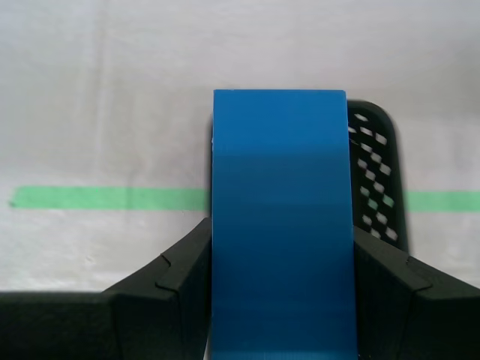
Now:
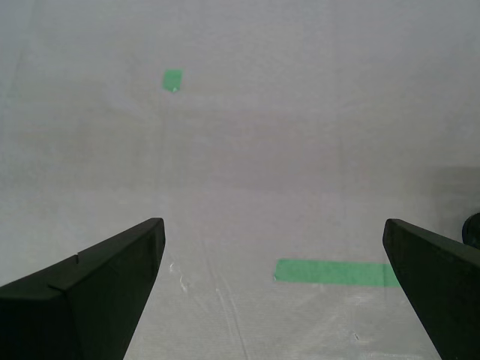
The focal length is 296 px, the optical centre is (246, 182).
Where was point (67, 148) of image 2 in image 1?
out of view
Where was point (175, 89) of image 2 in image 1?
out of view
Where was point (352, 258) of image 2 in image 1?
[98, 182]
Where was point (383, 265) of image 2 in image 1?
[128, 188]
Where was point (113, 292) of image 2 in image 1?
on the gripper
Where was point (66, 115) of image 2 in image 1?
out of view
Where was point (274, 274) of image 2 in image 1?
[10, 201]
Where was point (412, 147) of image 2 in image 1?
[182, 68]
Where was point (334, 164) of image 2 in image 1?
[93, 87]
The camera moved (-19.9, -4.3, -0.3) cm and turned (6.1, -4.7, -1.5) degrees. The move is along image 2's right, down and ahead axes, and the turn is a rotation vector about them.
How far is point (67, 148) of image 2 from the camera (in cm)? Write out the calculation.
Same point in image 1: out of view, so can't triangulate
Estimated depth: about 29.2 cm
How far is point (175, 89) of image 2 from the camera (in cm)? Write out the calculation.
Same point in image 1: out of view, so can't triangulate
Estimated depth: about 31.0 cm
